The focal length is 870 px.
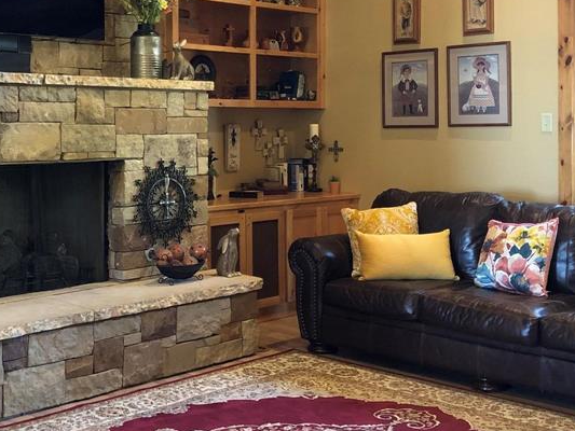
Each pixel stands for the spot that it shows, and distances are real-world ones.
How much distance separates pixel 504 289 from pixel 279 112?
2.54 m

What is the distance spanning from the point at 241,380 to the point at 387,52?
282 cm

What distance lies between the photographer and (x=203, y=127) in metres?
5.18

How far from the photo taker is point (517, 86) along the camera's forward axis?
221 inches

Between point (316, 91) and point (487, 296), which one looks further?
point (316, 91)

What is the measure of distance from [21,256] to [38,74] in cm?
98

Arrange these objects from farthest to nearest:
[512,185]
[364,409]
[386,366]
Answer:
[512,185], [386,366], [364,409]

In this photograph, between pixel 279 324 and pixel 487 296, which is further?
pixel 279 324

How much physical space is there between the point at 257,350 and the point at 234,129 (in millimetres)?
1794

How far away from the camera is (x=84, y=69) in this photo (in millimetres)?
4951

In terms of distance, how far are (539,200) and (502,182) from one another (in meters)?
0.27

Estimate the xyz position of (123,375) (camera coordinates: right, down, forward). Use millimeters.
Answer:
(-816, 794, 4327)

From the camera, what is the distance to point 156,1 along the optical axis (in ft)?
16.2

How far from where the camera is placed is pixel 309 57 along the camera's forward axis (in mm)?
6497

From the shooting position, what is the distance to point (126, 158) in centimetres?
473

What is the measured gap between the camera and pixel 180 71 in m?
5.06

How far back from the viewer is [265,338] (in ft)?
17.8

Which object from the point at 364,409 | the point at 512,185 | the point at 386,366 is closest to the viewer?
the point at 364,409

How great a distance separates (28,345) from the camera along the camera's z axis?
154 inches

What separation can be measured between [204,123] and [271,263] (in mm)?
1253

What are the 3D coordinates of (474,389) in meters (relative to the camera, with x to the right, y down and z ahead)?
(0.90, 0.84, 4.44)

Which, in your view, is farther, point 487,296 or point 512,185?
point 512,185

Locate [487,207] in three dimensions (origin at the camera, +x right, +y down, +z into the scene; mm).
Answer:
(1123, -54, 5088)
